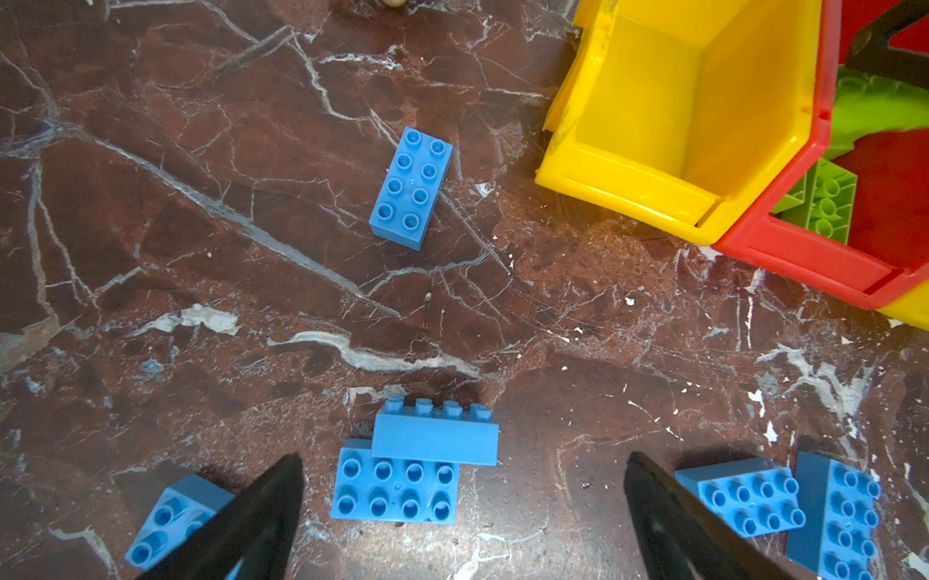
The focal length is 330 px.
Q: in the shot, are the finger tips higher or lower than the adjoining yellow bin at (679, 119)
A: Lower
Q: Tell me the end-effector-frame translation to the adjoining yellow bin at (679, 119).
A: 6.7 inches right; 3.3 inches up; 8.5 inches forward
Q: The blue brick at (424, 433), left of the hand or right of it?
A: Left
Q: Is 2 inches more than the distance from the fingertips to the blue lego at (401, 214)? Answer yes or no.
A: No
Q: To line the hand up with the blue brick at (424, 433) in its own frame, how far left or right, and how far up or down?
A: 0.7 inches left; 1.9 inches down
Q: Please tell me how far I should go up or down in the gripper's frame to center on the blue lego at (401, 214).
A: 1.5 inches up
